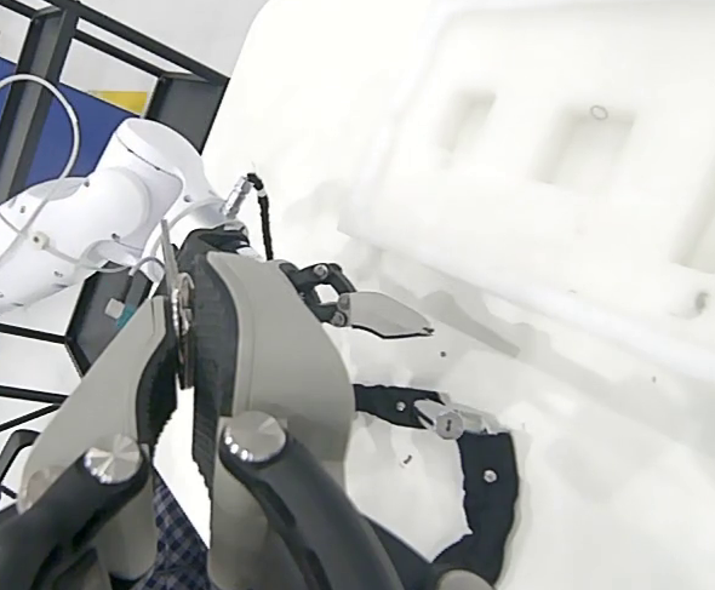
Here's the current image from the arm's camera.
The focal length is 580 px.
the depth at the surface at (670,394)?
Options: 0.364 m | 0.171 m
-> 0.364 m
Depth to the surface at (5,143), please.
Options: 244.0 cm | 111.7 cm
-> 111.7 cm
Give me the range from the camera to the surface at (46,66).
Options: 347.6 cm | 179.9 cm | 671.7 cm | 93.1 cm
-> 93.1 cm
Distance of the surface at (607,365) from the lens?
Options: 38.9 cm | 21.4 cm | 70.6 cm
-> 38.9 cm
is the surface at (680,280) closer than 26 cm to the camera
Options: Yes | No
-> No
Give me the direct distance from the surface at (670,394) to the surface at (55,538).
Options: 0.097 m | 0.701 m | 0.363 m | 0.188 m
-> 0.363 m
